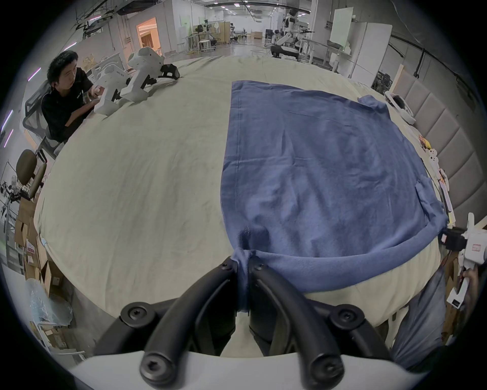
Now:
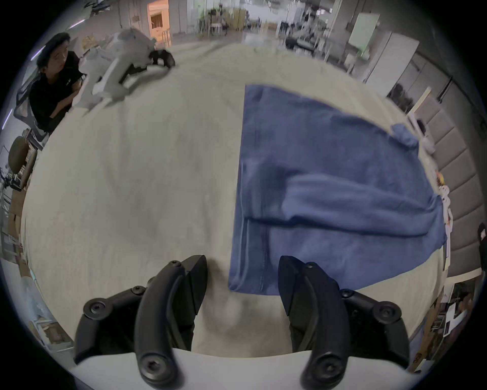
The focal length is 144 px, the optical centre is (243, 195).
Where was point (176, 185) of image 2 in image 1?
[198, 129]
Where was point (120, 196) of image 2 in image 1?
[157, 140]
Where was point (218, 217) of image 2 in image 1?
[224, 139]
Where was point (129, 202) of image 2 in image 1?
[165, 141]
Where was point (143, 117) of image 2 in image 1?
[167, 106]
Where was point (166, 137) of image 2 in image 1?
[188, 112]
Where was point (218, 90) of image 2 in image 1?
[218, 88]
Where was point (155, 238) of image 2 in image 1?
[184, 153]
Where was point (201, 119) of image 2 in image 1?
[209, 102]
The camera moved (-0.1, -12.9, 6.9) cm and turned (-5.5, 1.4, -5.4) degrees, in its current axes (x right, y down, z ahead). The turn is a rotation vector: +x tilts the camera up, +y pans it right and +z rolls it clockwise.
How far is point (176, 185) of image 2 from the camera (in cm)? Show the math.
In image 1: (198, 129)
Lens distortion: too large to triangulate
Depth by eye: about 13.7 cm
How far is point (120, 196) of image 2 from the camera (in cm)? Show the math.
In image 1: (157, 140)
Lens distortion: too large to triangulate
Depth by eye: about 12.6 cm
